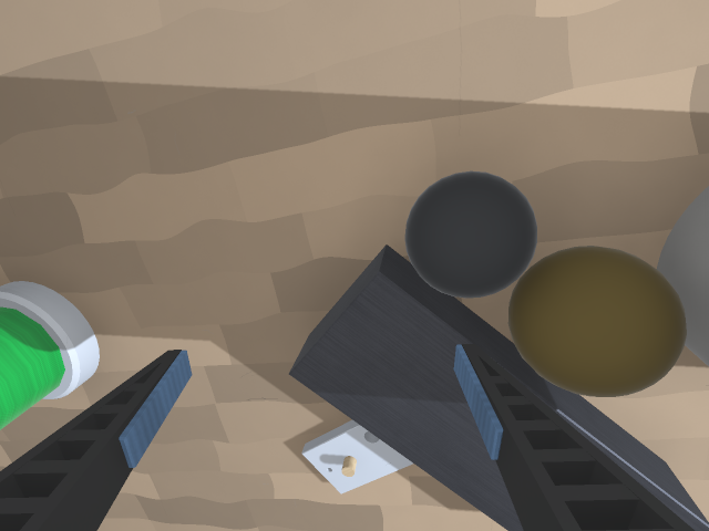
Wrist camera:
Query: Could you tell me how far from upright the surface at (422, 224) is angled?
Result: 35 degrees
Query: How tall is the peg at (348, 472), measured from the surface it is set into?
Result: 1 cm
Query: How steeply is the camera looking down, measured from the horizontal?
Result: 66 degrees
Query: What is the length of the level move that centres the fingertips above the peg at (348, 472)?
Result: 15 cm
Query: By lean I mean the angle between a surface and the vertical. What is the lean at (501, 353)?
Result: 0 degrees
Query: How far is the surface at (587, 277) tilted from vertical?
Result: 27 degrees
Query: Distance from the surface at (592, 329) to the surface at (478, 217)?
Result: 6 cm
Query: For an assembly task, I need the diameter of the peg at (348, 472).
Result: 1 cm
